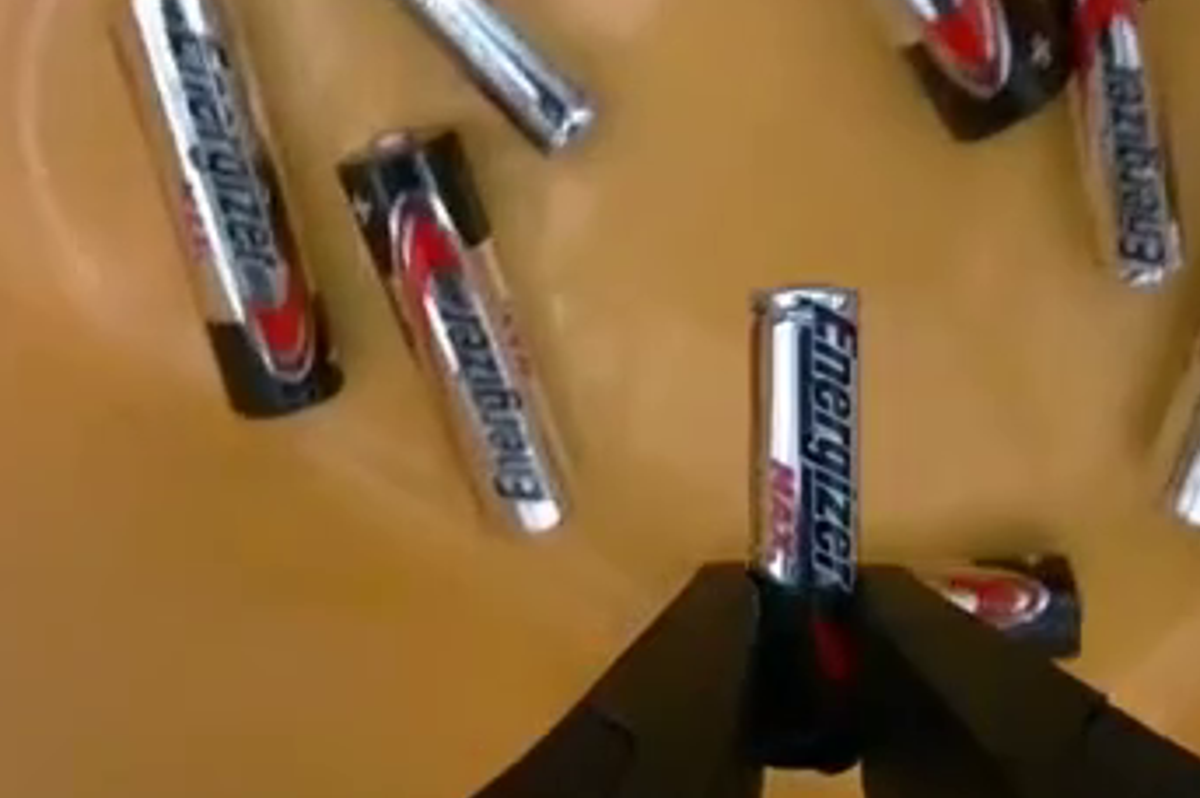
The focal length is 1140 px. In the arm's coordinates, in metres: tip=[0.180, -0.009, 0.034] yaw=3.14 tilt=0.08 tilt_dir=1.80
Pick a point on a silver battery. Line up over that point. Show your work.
Silver battery: at (802, 432)
Going straight down, the gripper lands at: (803, 622)
Gap right in the image: about -0.001 m
Gap up in the image: about 0.021 m
Image right, in the arm's axes = (cos(yaw), sin(yaw)) = (cos(3.14), sin(3.14)) = (-1.000, 0.002)
Image up, in the arm's axes = (-sin(yaw), cos(yaw)) = (-0.002, -1.000)
Move = gap right * image right + gap up * image up = -0.001 * (-1.000, 0.002) + 0.021 * (-0.002, -1.000) = (0.001, -0.021) m
New position = tip + move = (0.180, -0.009) + (0.001, -0.021) = (0.181, -0.030) m
Length of the move = sqrt(0.001^2 + (-0.021)^2) = 0.021 m
Lined up before the move (within 0.02 m)? 0.021 >= 0.02, so no
